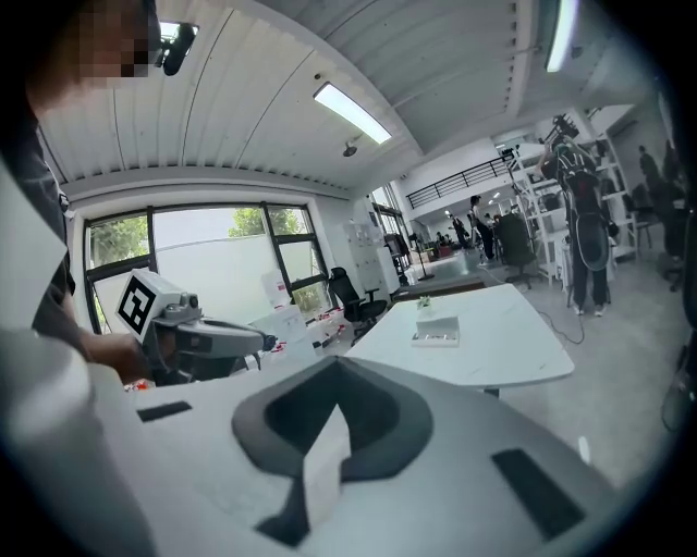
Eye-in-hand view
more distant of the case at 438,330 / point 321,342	Point 321,342.
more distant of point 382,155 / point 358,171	Point 358,171.
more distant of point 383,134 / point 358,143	Point 358,143.
